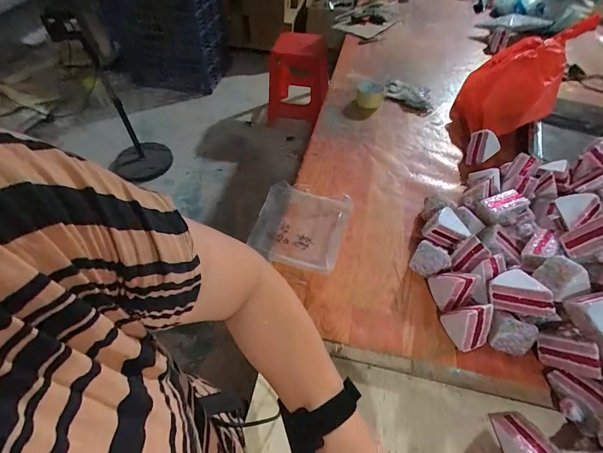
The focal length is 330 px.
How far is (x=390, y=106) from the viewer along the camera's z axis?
969 millimetres

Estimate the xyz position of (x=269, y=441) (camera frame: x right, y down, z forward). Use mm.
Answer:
(-48, 324, 499)

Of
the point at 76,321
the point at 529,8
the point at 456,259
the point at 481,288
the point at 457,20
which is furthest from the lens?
the point at 529,8

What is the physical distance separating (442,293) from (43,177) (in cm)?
58.3

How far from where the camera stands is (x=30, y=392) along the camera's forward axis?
136mm

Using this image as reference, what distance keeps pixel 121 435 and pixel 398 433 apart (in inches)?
18.10

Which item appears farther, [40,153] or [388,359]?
[388,359]

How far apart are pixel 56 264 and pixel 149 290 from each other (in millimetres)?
51

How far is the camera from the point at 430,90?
3.439ft

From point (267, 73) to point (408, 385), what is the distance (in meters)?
2.062

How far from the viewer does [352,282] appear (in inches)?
24.47

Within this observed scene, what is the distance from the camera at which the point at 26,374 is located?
0.447 feet

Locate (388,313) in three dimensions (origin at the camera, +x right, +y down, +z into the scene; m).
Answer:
(0.155, 0.155, 0.594)

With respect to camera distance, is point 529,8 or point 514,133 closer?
point 514,133

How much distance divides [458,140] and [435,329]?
1.799 ft

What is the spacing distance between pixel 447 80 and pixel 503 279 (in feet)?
2.520

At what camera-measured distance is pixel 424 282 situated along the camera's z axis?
630 millimetres

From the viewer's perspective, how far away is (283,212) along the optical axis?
0.735m

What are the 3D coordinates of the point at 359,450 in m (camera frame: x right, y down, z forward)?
(0.051, 0.194, 0.288)

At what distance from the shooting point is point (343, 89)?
3.327 ft

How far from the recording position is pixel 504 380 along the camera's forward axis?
0.536 meters

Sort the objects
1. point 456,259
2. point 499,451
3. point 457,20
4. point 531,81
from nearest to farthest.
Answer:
1. point 499,451
2. point 456,259
3. point 531,81
4. point 457,20
